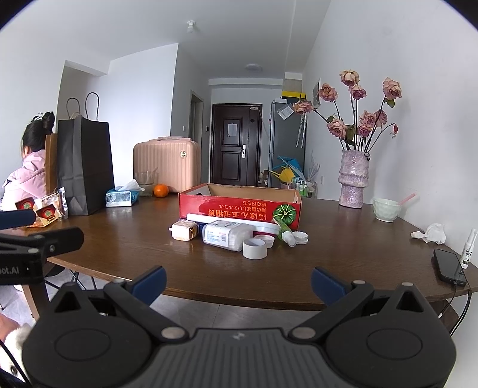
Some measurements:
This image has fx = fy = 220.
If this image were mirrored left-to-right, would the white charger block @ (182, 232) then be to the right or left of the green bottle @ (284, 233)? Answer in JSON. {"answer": "right"}
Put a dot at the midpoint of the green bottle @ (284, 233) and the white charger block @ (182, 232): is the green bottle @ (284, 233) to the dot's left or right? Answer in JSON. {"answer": "right"}
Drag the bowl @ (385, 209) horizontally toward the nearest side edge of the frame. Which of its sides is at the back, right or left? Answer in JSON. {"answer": "left"}
